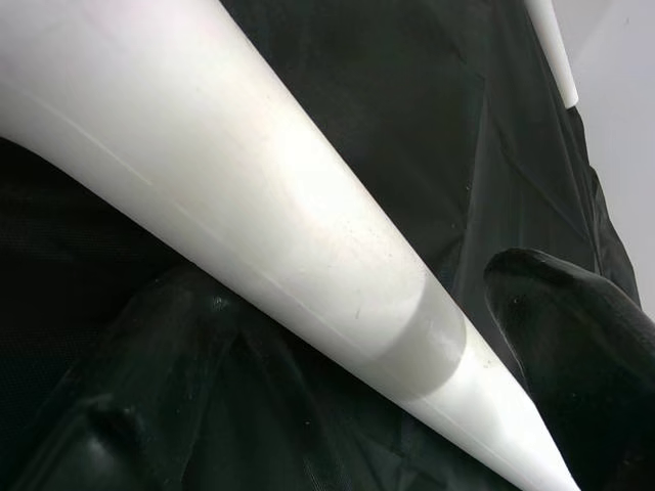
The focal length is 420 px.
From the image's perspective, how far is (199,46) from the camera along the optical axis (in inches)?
2.47

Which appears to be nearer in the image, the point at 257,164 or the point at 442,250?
the point at 257,164

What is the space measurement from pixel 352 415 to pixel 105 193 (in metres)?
0.084

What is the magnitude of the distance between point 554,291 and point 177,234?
0.221 feet

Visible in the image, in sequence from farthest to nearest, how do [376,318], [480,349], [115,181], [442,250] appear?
[442,250] > [480,349] > [376,318] > [115,181]

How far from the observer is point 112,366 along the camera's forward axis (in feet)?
0.198

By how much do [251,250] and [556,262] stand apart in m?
0.059

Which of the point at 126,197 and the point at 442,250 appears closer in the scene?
the point at 126,197

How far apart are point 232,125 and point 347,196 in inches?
1.09

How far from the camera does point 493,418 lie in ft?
0.417

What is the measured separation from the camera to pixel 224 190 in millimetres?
70

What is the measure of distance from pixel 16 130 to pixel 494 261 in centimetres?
9.0

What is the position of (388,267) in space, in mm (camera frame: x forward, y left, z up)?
(93, -13, -5)

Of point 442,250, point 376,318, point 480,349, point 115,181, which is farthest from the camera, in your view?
point 442,250

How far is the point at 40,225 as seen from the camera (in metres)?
0.078

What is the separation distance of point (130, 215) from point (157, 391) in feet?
0.104

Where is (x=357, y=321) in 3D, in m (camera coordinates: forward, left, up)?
(0.091, -0.006, -0.017)

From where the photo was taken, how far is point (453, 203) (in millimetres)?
212

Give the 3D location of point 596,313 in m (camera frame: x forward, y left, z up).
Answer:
(0.066, -0.042, -0.011)

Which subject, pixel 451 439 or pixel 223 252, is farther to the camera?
pixel 451 439

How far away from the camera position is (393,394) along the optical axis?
0.111 m

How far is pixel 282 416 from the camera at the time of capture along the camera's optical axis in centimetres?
10.4

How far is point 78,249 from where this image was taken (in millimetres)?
81
